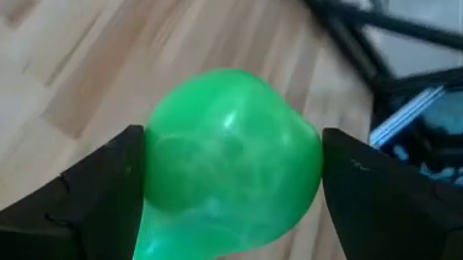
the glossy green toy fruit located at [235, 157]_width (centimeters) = 4.3
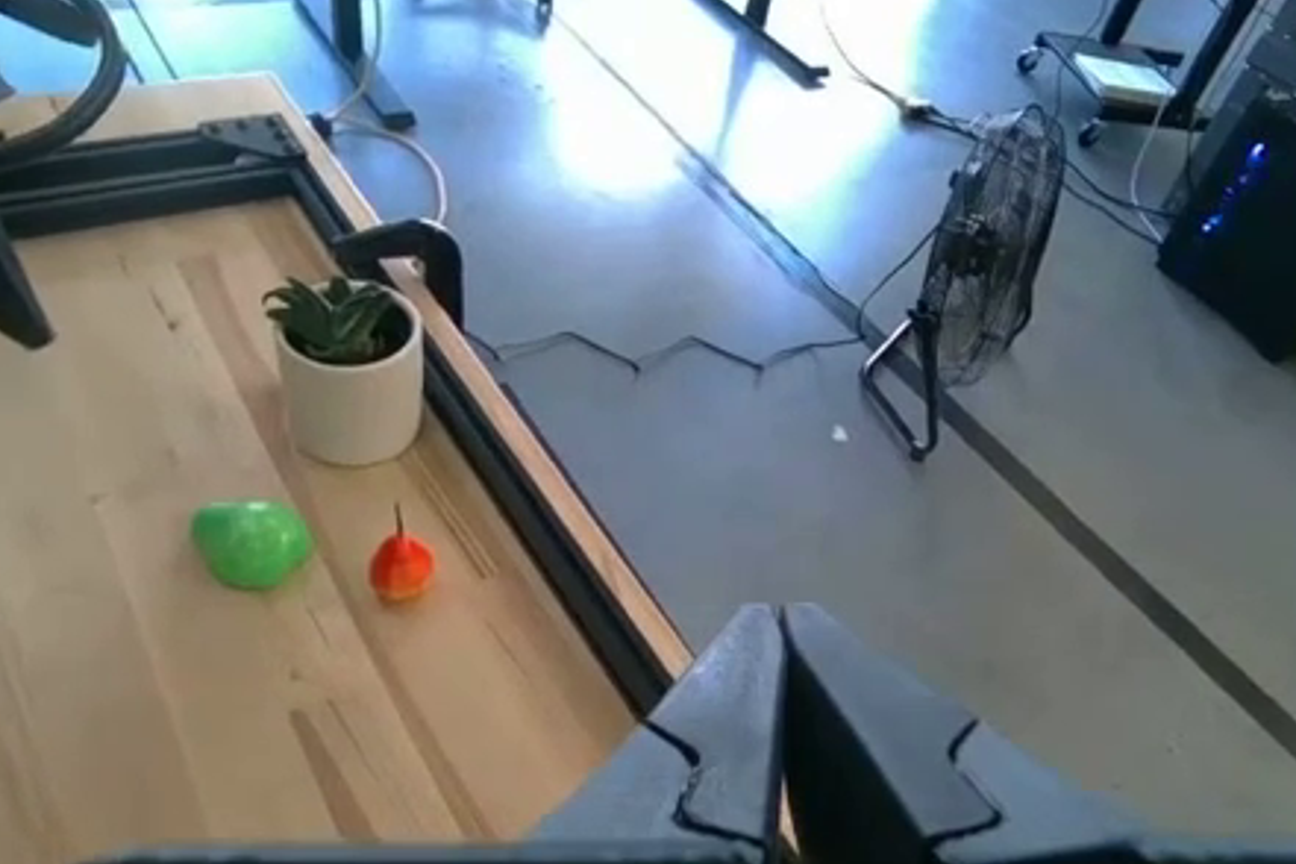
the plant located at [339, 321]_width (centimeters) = 6.7
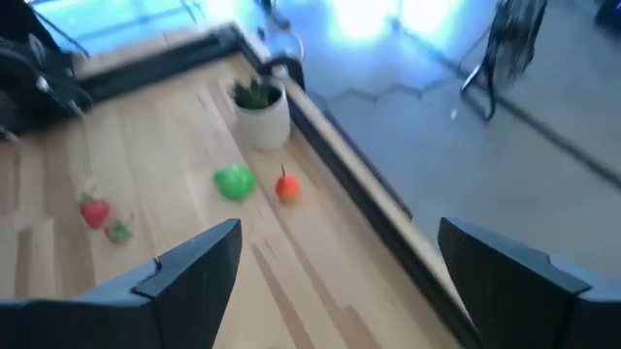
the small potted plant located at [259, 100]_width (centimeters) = 7.1
